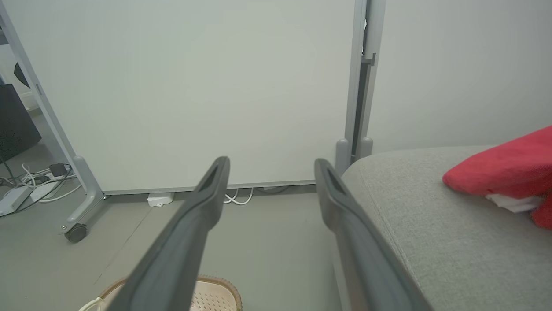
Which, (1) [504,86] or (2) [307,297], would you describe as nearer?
(2) [307,297]

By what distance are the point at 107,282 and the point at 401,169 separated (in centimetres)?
80.0

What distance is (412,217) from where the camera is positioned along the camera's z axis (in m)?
0.273

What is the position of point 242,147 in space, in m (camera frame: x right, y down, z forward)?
(-0.116, -0.027, 0.739)

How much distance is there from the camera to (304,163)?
0.769m

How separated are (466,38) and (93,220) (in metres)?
1.383

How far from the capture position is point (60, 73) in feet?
2.021

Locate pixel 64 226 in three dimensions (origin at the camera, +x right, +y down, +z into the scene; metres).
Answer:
(-0.721, 0.243, 0.694)

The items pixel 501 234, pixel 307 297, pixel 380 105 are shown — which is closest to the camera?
pixel 501 234

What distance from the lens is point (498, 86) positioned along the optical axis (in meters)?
0.624

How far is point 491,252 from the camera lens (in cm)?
20.8

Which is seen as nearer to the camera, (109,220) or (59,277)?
(59,277)

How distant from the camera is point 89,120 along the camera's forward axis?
69.1 centimetres

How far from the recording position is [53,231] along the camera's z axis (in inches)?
30.28

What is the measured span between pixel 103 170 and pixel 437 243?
1002 mm

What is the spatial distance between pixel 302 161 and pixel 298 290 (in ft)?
1.285

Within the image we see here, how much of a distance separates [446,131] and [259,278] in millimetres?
746

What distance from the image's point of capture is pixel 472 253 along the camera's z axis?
0.212 metres

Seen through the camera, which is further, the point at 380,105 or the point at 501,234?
the point at 380,105

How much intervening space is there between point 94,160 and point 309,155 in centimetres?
78.7

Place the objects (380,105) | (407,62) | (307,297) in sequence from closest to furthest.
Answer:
(307,297)
(407,62)
(380,105)

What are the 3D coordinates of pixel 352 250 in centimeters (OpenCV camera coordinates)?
(2.3, 2.9, 6.6)

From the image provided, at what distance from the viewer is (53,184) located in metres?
1.023
